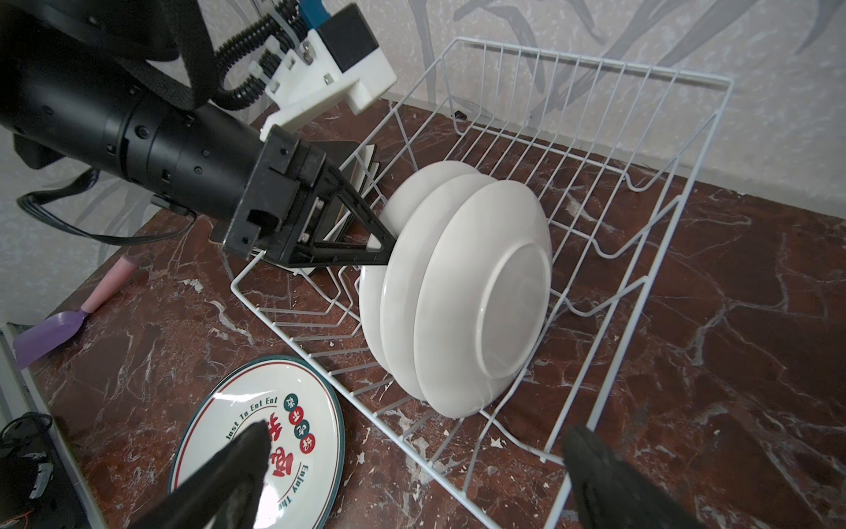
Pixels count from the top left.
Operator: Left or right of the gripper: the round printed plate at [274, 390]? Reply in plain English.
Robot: Measured against the claw, the round printed plate at [274, 390] lies left.
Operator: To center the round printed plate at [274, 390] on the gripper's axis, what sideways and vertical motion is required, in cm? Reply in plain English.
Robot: The sideways and vertical offset from the gripper's axis to the round printed plate at [274, 390] is 16.3 centimeters left and 20.1 centimeters down.
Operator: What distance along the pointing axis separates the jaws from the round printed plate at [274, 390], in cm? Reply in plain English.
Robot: The fingertips would draw even with the round printed plate at [274, 390] after a forward move of 20.0 centimeters.
